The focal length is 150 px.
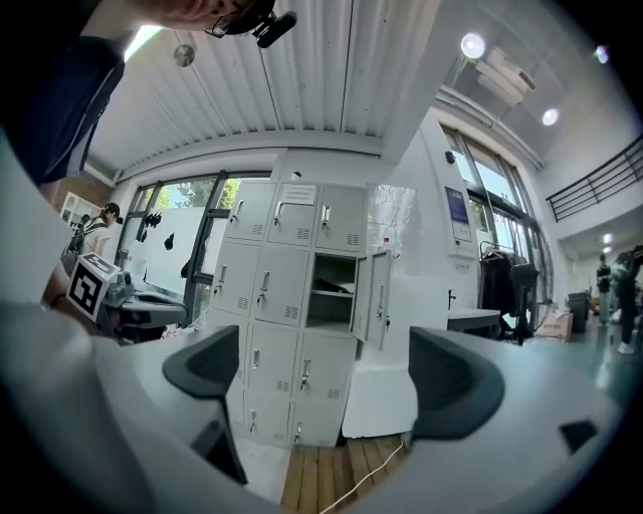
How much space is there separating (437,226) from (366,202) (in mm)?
1023

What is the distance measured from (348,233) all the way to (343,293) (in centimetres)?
35.2

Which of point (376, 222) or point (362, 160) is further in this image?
point (362, 160)

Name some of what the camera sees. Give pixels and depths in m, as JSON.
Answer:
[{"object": "door", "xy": [374, 296], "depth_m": 0.646}]

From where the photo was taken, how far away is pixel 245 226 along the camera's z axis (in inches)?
35.19

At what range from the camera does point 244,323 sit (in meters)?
0.763

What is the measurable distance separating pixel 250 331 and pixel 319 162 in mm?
1701

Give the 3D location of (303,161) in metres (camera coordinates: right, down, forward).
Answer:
(-0.197, -1.041, 1.541)

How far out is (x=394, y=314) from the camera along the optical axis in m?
0.709

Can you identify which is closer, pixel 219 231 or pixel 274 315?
pixel 274 315

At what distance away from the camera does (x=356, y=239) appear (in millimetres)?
863

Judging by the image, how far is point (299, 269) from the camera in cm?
82.8

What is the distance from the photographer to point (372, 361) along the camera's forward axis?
670 mm

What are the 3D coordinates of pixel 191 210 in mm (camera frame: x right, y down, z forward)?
(-1934, -645, 1798)

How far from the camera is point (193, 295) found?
1.504m

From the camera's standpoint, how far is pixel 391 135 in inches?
48.22

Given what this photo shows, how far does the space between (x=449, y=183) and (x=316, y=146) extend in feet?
5.600

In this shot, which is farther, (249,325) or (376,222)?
(376,222)
